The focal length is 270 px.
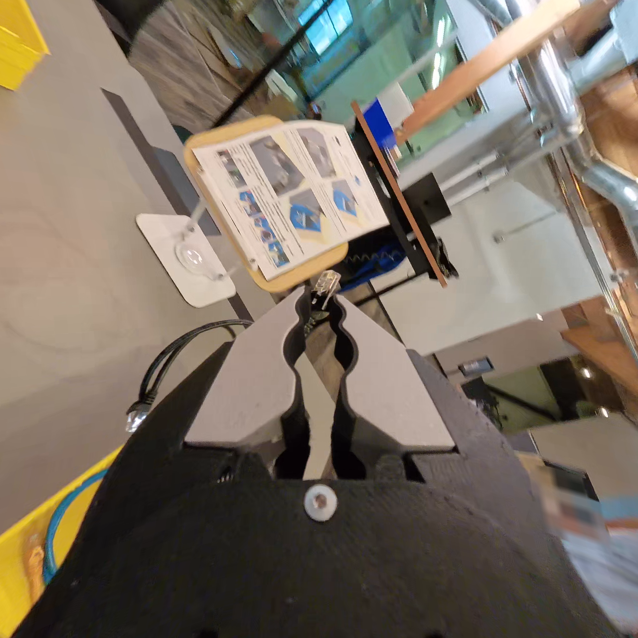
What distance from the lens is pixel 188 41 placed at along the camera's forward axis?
278.5 centimetres

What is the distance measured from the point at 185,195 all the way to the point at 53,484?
25.87 inches

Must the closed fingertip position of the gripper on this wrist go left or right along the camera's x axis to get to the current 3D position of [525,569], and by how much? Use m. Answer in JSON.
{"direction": "right", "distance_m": 0.032}

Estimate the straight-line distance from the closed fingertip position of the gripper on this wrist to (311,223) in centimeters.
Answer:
47.4

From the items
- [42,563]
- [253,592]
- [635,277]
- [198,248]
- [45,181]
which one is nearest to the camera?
[253,592]

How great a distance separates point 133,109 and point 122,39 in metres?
0.48

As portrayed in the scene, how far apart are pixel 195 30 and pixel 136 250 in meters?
4.17

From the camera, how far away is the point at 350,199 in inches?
25.37

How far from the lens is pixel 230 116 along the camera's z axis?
1779 mm

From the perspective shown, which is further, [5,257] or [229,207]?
[229,207]

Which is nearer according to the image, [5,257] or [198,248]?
[5,257]

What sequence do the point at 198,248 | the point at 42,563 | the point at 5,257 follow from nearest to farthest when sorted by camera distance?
the point at 42,563, the point at 5,257, the point at 198,248

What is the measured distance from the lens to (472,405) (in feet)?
0.24

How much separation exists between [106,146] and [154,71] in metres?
2.29

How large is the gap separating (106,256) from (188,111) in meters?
2.50

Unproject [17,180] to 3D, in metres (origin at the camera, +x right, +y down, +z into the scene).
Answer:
(-0.458, -0.210, 0.407)

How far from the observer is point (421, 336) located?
486.8 cm

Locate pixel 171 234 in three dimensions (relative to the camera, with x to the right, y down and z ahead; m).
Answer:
(-0.336, -0.193, 0.610)

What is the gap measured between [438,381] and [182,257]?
64.3 cm

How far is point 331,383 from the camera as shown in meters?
2.31

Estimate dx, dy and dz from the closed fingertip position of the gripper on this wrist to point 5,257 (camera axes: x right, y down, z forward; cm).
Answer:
(-42.1, -6.8, 20.7)

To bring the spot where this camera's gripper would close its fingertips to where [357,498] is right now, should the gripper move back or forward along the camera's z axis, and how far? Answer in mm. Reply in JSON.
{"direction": "back", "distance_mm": 102}

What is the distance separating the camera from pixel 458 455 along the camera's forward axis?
6.2 cm

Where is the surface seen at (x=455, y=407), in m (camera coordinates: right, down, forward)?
(0.037, 0.024, 0.073)

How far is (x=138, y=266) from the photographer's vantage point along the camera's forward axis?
20.19 inches

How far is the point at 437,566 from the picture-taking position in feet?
0.14

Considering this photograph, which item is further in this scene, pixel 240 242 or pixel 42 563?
pixel 240 242
